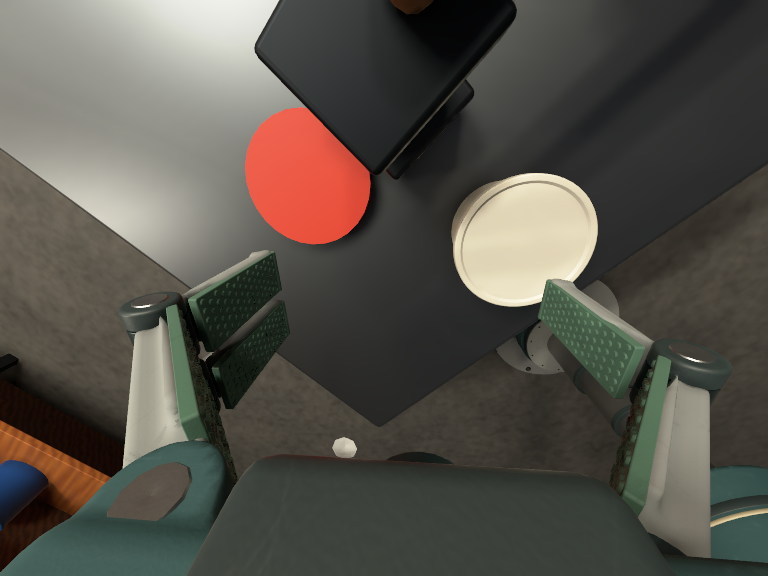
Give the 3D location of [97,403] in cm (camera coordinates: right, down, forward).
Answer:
(-192.2, 77.5, 183.0)

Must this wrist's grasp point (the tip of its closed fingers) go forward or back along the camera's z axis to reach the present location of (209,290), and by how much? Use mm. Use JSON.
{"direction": "back", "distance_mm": 59}

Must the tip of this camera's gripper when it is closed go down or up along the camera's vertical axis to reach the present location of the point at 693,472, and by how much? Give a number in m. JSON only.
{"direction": "down", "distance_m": 0.039}

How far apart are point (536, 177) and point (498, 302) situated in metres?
0.107

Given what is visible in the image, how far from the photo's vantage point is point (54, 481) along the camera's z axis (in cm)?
148.0

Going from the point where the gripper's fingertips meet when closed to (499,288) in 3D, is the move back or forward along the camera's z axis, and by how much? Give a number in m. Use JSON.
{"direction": "forward", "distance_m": 0.073}

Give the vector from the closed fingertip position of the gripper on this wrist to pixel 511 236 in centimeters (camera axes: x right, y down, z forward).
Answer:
(9.1, -4.9, 5.3)

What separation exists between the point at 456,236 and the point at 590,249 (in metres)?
0.110

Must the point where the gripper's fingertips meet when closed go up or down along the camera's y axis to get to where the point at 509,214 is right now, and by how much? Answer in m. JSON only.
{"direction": "up", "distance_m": 0.065}

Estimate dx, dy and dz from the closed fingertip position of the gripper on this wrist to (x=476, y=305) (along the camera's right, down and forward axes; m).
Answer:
(0.099, 0.016, 0.162)

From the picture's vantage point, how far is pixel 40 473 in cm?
144.6

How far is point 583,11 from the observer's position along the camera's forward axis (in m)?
0.223

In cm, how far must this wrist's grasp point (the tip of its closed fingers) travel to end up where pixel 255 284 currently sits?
9.0

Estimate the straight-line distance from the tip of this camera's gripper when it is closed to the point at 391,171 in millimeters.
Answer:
123

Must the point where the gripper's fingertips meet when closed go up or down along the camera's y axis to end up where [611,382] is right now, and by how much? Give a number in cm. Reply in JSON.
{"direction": "down", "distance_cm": 3.3}

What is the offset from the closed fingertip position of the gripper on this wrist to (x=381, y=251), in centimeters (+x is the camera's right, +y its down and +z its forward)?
(-1.8, -4.8, 14.3)

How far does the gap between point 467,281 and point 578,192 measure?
10.7 cm

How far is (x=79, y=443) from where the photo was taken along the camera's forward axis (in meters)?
1.824

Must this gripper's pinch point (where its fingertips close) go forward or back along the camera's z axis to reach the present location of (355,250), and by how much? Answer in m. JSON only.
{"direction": "forward", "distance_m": 0.145}

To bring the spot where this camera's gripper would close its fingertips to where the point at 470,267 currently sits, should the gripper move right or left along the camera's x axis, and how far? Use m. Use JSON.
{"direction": "right", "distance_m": 0.061}
